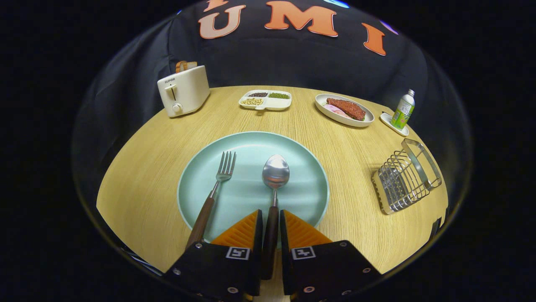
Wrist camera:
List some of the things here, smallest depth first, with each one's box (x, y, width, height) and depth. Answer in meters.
1. light green plate: [177, 132, 152, 110]; 0.174 m
2. silver spoon: [261, 154, 29, 126]; 0.183 m
3. silver fork: [186, 152, 50, 97]; 0.197 m
4. white toaster: [157, 65, 53, 52]; 0.288 m
5. brown meat: [327, 98, 39, 23]; 0.348 m
6. white divided tray: [238, 90, 54, 21]; 0.364 m
7. white oval plate: [315, 94, 60, 33]; 0.401 m

